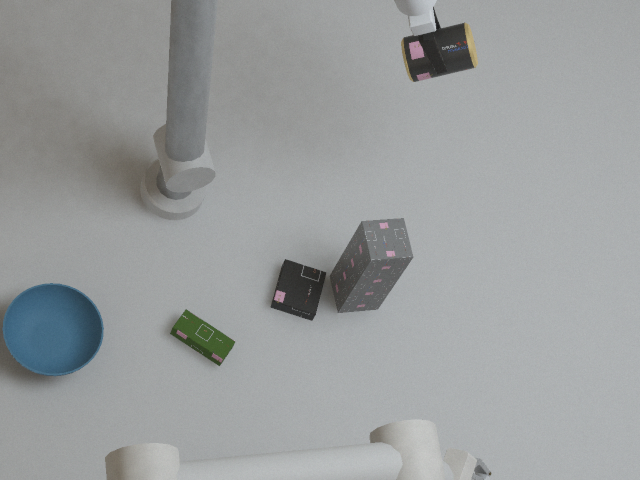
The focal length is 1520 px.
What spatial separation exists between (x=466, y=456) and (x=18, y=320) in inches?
30.22

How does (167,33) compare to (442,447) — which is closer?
(442,447)

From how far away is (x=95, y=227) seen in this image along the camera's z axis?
256.7cm

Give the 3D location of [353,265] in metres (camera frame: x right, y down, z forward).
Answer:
(0.055, 0.042, 2.509)

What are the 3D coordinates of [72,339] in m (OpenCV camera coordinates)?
(-0.400, 0.161, 2.462)

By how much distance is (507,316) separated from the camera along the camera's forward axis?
268.6 centimetres

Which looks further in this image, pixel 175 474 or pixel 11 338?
pixel 11 338

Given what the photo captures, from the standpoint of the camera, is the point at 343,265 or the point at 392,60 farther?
the point at 392,60

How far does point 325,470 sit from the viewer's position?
77.40 inches

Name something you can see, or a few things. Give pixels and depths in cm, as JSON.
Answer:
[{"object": "can", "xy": [449, 47], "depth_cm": 240.6}]

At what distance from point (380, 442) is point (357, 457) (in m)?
0.060

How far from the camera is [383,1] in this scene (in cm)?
293.3

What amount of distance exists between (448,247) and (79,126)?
26.97 inches

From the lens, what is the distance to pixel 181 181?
249.9cm

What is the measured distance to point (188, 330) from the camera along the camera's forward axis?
2492 millimetres

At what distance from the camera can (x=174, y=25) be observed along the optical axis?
212.8 cm

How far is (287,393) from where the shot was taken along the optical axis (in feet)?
8.258

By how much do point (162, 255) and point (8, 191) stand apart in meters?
0.279
